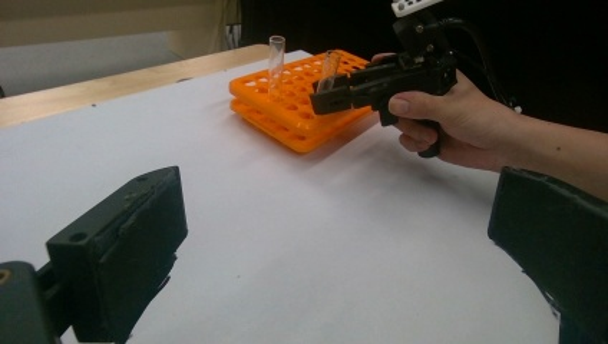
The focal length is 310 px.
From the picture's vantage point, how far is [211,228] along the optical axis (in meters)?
0.261

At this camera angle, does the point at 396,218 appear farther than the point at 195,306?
Yes

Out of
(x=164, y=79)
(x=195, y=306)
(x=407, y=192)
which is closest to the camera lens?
(x=195, y=306)

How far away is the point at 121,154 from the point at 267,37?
1256 mm

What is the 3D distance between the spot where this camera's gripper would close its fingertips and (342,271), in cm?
16.0

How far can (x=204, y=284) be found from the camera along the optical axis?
0.730 ft

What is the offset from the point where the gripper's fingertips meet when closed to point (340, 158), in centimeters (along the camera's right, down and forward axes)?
(3.4, -1.8, 25.7)

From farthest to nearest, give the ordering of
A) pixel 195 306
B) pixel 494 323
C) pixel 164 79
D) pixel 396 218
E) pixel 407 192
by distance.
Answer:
pixel 164 79 > pixel 407 192 > pixel 396 218 > pixel 494 323 > pixel 195 306

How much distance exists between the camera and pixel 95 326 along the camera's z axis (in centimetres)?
6.0

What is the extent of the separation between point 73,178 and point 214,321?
0.188 metres

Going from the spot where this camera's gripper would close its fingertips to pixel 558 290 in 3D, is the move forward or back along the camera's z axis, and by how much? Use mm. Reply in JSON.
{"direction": "back", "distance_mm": 37}

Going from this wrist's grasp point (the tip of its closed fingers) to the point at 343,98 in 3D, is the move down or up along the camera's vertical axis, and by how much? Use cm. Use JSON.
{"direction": "up", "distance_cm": 7.5}

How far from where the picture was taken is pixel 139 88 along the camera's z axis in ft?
1.469

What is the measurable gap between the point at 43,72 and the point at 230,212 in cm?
194.6

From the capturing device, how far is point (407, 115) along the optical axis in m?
0.290

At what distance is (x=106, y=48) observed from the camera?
195.7 cm

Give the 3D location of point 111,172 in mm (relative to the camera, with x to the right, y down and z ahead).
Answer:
(-180, 0, 289)

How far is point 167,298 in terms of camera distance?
0.210 meters

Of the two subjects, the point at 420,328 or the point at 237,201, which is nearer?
the point at 420,328

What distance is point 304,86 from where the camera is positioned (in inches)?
15.31

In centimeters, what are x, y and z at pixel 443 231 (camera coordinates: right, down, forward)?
(13.7, 5.8, 30.3)

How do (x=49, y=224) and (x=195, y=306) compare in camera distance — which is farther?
(x=49, y=224)

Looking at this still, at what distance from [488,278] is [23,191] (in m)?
0.400

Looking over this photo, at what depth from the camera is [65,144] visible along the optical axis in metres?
0.308

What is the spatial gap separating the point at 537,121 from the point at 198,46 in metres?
1.949

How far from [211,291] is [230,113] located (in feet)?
0.802

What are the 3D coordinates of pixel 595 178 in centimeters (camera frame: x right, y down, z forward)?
(26.1, 0.6, 27.6)
